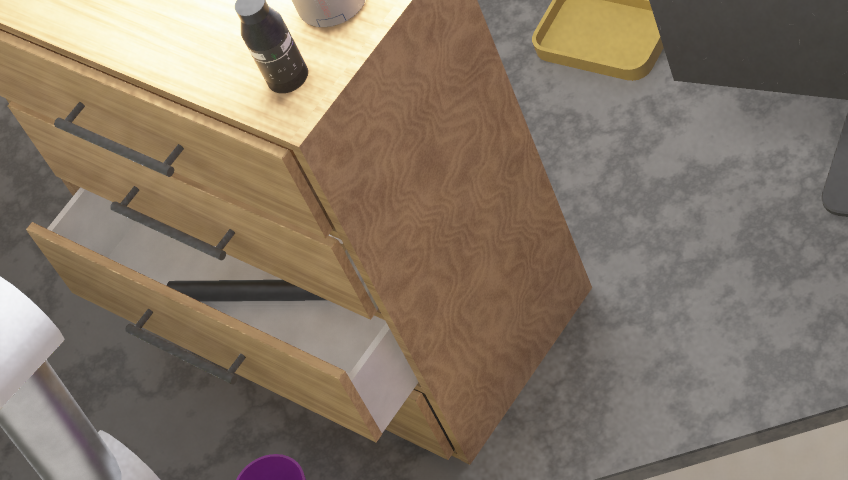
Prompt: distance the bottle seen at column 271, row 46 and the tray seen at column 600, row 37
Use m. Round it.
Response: They're about 0.9 m apart.

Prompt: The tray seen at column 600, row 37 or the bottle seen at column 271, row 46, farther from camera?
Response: It would be the tray.

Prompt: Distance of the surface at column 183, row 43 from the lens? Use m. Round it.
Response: I'd say 2.3 m.

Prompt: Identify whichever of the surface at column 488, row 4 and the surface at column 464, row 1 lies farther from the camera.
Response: That's the surface at column 488, row 4.

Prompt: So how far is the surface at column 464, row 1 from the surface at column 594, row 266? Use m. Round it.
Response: That's roughly 0.6 m.

